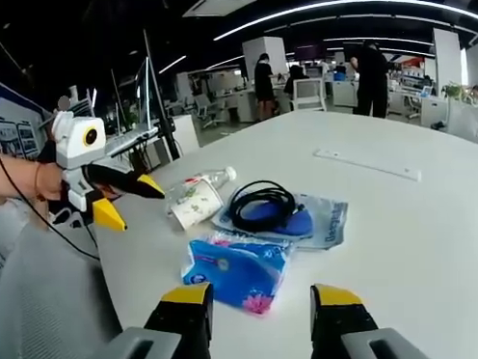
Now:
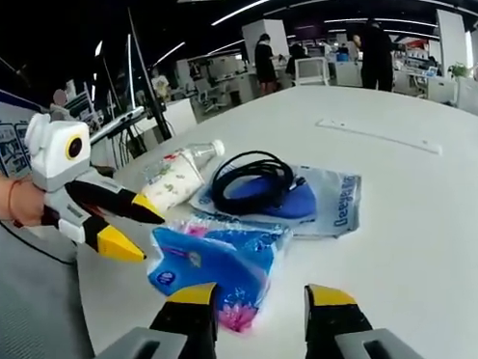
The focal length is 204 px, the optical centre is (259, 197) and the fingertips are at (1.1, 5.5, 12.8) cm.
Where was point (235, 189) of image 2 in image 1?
[249, 211]
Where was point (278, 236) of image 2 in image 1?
[286, 248]
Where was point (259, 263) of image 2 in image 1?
[274, 266]
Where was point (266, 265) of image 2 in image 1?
[279, 267]
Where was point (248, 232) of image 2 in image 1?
[263, 244]
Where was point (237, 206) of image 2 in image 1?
[252, 225]
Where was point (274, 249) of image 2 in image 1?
[283, 256]
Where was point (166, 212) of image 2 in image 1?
[191, 227]
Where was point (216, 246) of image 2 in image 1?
[242, 254]
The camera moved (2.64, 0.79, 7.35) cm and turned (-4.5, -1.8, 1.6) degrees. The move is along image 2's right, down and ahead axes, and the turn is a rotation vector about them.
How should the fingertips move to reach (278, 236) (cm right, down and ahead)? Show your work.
In image 1: (286, 248)
Lens distortion: small
With the camera's turn undone = (286, 248) rotated by (4.5, 1.8, -1.6) degrees = (293, 231)
Parallax in x = 293 - 278 = 15 px
Pixels from centre = 293 - 259 = 34 px
Depth = (focal length * move right - pixels from centre * move ahead) / parallax = (204 * 2.64 - 34 * 7.35) / 15 = (538.56 - 249.9) / 15 = 288.66 / 15 = 19.2 cm
Right of the camera = (x - centre x) * depth / focal length = (278 - 259) * 19.2 / 204 = 1.8 cm
Down from the camera = (y - centre y) * depth / focal length = (236 - 197) * 19.2 / 204 = 3.7 cm
Offset = (right, down, depth) - fingertips = (1.8, 3.7, 19.2) - (1.1, 5.5, 12.8) = (0.7, -1.8, 6.4) cm
Is that point where the fingertips would close? no
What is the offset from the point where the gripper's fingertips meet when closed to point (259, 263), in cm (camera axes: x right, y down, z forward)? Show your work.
In image 1: (274, 266)
Lens distortion: small
With the camera's turn undone = (274, 266) rotated by (4.5, 1.8, -1.6) degrees = (282, 248)
Parallax in x = 282 - 259 = 23 px
Pixels from centre = 282 - 259 = 23 px
Depth = (focal length * move right - pixels from centre * move ahead) / parallax = (204 * 2.64 - 23 * 7.35) / 23 = (538.56 - 169.05) / 23 = 369.51 / 23 = 16.1 cm
Right of the camera: about 0.1 cm
Down from the camera: about 5.5 cm
Offset = (right, down, depth) - fingertips = (0.1, 5.5, 16.1) - (1.1, 5.5, 12.8) = (-1.0, 0.0, 3.3) cm
Is that point where the fingertips would close? no
